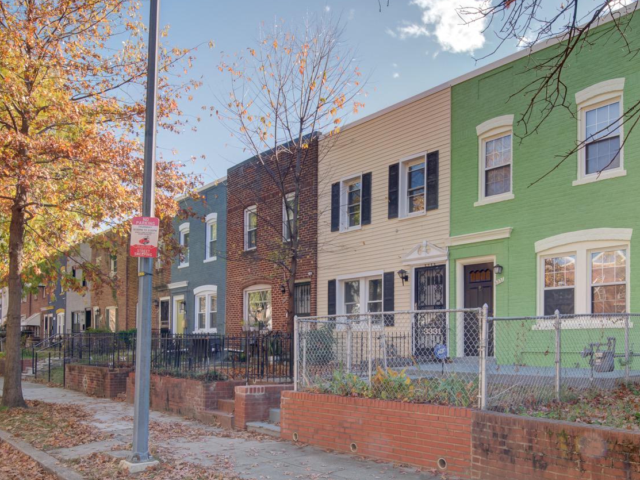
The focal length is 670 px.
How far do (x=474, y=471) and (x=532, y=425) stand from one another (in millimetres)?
985

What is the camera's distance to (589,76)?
12.5 m

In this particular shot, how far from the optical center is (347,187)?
1880 centimetres

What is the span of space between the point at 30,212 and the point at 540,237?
10703 millimetres

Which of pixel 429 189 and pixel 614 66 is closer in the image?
pixel 614 66

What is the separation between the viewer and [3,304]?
5983cm

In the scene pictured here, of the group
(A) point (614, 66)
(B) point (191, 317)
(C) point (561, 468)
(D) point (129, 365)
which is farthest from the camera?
(B) point (191, 317)

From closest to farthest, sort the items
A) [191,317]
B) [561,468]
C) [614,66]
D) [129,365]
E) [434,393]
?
[561,468]
[434,393]
[614,66]
[129,365]
[191,317]

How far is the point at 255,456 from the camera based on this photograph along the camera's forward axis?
30.4 ft

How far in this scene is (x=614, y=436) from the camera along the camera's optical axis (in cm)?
620

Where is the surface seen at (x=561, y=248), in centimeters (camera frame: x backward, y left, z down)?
(-1280, -461, 16)

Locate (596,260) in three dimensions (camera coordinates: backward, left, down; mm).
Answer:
(-12344, -5095, 380)

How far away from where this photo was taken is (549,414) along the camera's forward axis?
763 centimetres

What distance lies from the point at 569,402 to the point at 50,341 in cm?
2321

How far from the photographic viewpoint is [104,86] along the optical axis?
1458 centimetres

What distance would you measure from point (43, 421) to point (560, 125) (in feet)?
37.2

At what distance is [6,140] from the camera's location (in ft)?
40.9

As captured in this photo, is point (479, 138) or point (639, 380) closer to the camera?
point (639, 380)

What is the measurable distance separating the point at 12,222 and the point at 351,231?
8.38 metres

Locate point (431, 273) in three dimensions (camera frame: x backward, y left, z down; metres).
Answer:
(-15.73, -2.61, 0.79)

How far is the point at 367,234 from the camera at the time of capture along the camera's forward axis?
58.5 ft

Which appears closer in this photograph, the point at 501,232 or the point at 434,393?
the point at 434,393

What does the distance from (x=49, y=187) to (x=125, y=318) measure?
66.8 feet
